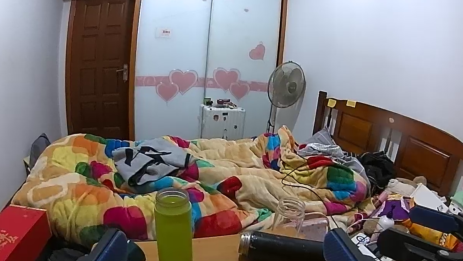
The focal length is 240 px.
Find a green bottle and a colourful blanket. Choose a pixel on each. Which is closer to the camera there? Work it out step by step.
Green bottle: at (173, 207), depth ≈ 35.2 cm
Colourful blanket: at (235, 184), depth ≈ 89.9 cm
Depths: 35.2 < 89.9
Closer: green bottle
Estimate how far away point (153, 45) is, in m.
2.003
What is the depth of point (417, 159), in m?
1.031
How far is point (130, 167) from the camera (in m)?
0.923
